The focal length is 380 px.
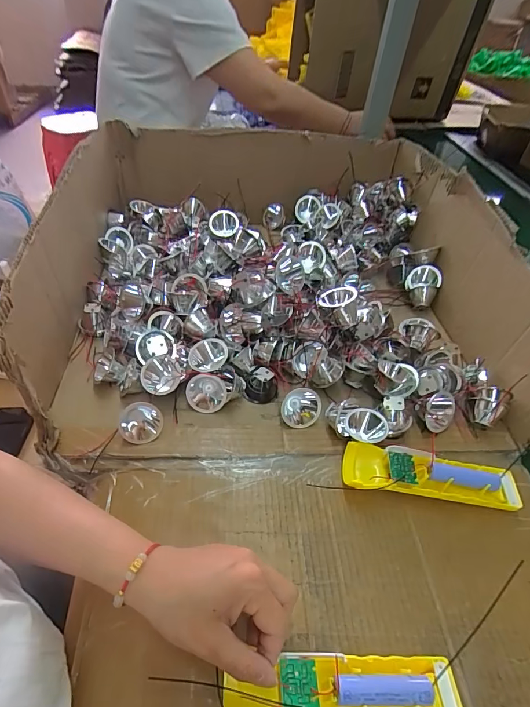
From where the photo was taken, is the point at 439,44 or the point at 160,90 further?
the point at 439,44

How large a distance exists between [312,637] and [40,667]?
0.628 ft

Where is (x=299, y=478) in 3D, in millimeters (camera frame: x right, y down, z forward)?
(33, 132, 360)

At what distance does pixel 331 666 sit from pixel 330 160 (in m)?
0.679

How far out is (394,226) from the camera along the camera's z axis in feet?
2.016

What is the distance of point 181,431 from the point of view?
0.379 metres

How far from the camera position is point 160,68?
818 mm

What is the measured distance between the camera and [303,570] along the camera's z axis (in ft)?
0.958

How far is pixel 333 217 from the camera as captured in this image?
66.5 centimetres

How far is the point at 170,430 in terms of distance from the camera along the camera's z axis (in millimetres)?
376

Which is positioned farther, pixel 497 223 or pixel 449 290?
pixel 449 290

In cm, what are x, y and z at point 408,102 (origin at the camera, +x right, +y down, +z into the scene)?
(33.2, -55.8, 110.5)

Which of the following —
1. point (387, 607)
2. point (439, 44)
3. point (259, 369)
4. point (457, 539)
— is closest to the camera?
point (387, 607)

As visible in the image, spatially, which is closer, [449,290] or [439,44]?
[449,290]

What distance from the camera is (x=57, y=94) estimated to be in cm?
192.0

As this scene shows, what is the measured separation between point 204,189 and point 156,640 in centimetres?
64.2

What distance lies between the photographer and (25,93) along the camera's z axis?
6.279 ft

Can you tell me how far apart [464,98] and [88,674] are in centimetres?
147.8

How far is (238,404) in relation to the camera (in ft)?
1.386

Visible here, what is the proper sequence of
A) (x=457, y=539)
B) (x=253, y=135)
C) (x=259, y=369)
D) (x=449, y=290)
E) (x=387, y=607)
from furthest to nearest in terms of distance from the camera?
(x=253, y=135) → (x=449, y=290) → (x=259, y=369) → (x=457, y=539) → (x=387, y=607)

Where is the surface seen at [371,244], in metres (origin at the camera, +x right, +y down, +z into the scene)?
(0.154, -0.143, 0.634)

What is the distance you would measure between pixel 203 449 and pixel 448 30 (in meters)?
1.084
